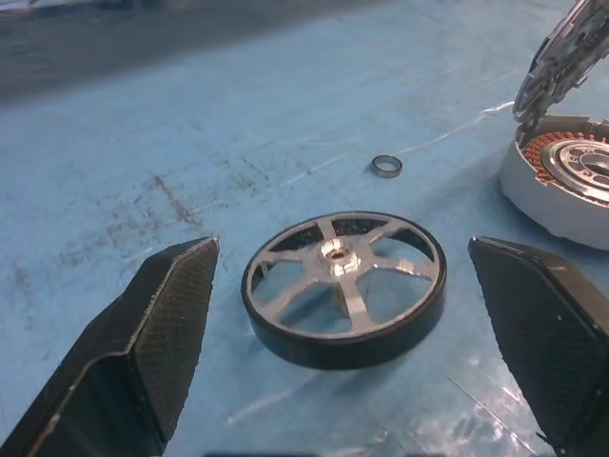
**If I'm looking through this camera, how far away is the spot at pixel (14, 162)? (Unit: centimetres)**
25.5

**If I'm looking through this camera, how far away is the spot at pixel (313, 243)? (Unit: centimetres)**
17.3

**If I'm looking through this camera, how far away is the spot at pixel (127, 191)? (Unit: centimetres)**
23.0

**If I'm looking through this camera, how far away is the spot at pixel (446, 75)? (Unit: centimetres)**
34.5

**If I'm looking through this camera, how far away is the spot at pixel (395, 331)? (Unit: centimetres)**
12.7

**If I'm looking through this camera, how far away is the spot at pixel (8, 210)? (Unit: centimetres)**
22.0

